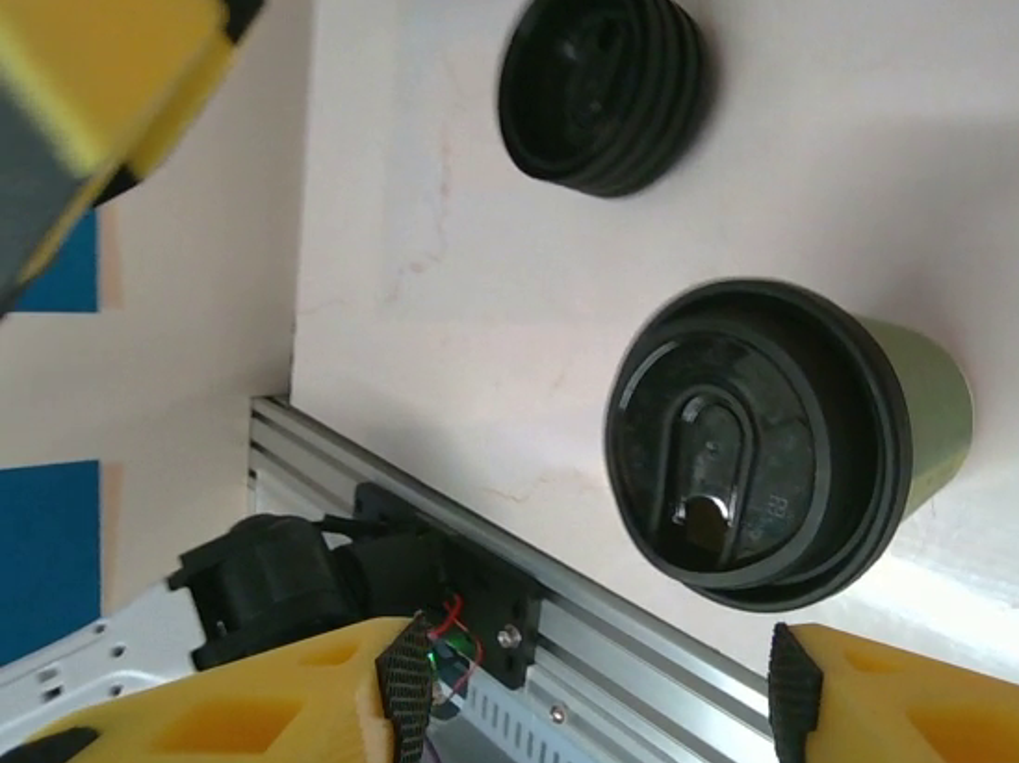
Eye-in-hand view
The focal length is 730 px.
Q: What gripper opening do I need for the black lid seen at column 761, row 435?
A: About 0.081 meters across.
